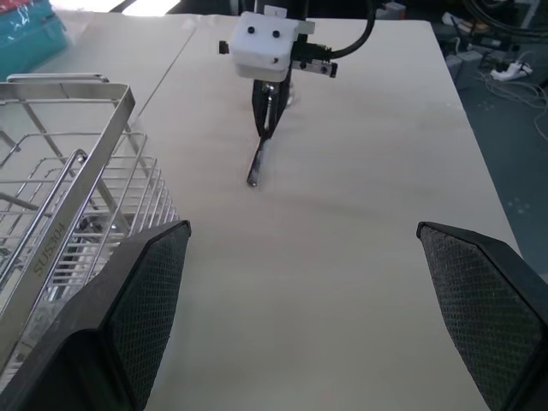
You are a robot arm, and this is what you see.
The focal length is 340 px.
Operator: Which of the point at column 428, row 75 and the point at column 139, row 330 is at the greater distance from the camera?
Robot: point at column 428, row 75
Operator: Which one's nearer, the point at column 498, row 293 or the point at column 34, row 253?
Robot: point at column 498, row 293
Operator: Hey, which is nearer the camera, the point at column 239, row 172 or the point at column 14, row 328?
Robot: point at column 14, row 328
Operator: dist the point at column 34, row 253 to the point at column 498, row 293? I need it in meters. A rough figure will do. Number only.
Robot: 0.16
